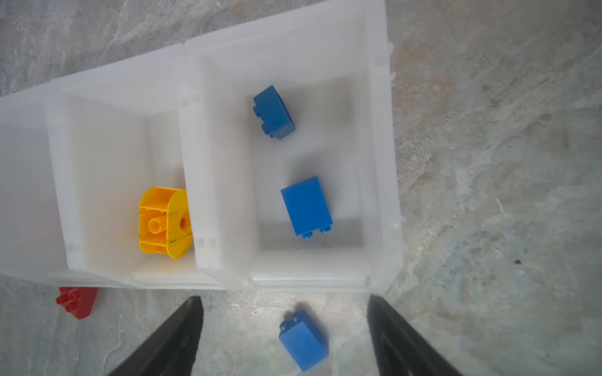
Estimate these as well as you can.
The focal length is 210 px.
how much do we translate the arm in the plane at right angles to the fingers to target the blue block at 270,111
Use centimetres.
Left: 1.0 cm and up: 6.3 cm
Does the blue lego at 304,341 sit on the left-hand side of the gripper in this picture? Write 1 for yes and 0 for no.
0
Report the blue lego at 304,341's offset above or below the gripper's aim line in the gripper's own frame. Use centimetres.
Down: 12.2 cm
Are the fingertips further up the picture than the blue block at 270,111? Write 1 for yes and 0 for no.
0
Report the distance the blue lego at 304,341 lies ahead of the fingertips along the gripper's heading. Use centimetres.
5.5 cm
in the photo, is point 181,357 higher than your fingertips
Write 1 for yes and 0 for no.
0
